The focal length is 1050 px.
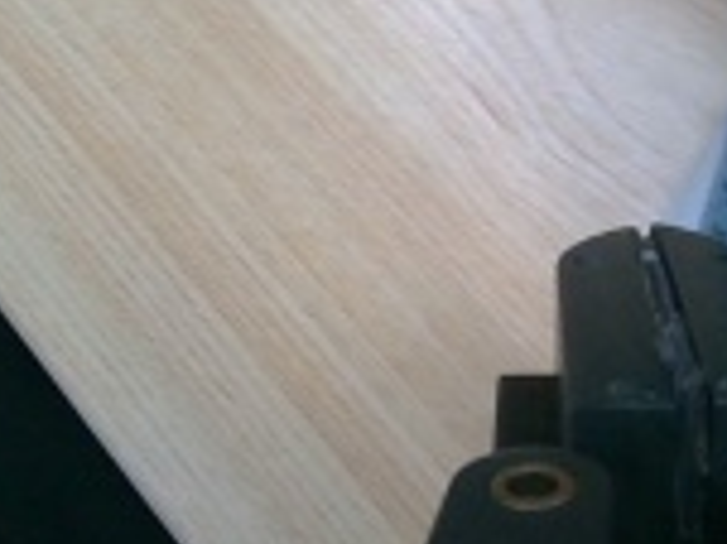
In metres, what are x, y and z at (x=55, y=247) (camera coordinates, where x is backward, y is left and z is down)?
(-0.175, 0.047, -0.004)

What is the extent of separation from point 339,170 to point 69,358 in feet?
0.16

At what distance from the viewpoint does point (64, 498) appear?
0.780 feet

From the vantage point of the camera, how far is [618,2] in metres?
0.16

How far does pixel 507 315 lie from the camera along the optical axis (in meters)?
0.15

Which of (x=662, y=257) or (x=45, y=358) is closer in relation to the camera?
(x=662, y=257)

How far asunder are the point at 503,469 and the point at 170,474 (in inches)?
3.69

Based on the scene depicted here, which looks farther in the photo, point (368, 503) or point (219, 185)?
point (219, 185)

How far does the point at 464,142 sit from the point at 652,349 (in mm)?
82

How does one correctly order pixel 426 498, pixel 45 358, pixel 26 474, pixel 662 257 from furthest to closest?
1. pixel 26 474
2. pixel 45 358
3. pixel 426 498
4. pixel 662 257

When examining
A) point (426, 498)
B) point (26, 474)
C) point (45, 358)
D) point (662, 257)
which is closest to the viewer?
point (662, 257)

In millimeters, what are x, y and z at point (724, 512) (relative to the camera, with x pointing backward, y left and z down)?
(-75, -27, 18)

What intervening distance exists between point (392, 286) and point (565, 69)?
4.3 cm

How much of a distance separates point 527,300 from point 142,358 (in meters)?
0.06

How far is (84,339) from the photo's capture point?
0.17m

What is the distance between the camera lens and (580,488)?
0.07 metres

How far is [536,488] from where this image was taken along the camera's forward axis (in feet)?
0.24

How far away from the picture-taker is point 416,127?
6.44 inches

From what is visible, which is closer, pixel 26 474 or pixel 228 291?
pixel 228 291

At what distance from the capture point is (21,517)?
24.0cm

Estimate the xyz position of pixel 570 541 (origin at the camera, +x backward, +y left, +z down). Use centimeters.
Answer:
(-6.5, -1.3, 1.7)

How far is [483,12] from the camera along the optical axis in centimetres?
16.6
